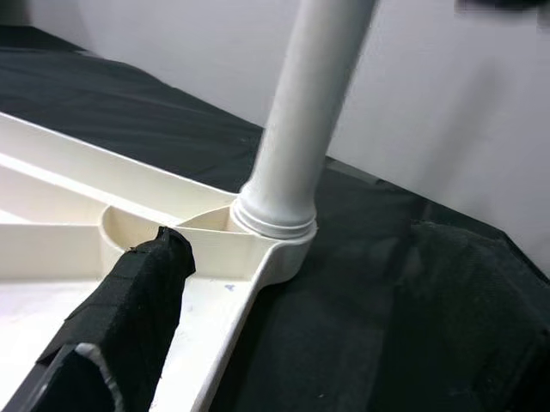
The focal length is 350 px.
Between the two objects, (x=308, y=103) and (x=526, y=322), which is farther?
(x=308, y=103)

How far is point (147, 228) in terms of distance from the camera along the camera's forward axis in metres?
0.232

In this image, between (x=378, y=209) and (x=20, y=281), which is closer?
(x=20, y=281)

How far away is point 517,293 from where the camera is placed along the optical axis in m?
0.067

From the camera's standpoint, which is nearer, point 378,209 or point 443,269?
point 443,269

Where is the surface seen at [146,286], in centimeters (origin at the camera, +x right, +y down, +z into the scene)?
(-2.8, 1.6, 7.3)

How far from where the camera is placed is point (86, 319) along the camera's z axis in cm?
6.2

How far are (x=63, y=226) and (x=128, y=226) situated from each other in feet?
0.126

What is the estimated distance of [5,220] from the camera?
0.783ft

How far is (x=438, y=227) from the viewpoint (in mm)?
95

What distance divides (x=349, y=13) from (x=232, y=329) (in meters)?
0.168

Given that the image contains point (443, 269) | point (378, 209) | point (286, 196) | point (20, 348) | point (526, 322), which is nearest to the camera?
point (526, 322)

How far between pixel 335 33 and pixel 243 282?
16.2cm

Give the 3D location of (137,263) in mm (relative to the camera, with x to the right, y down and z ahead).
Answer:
(-31, 12, 77)

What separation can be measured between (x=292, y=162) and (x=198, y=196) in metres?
0.076

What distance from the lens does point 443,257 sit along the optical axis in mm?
89

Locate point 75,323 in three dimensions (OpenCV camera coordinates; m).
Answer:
(-0.036, 0.020, 0.062)

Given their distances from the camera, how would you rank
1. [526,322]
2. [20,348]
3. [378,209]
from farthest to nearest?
[378,209], [20,348], [526,322]

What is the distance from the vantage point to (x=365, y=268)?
291 millimetres

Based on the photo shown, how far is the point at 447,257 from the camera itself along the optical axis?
8.8 cm

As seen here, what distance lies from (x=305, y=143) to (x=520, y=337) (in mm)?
163

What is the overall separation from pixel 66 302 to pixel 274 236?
0.126 meters

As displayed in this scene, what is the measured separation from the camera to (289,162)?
219 mm
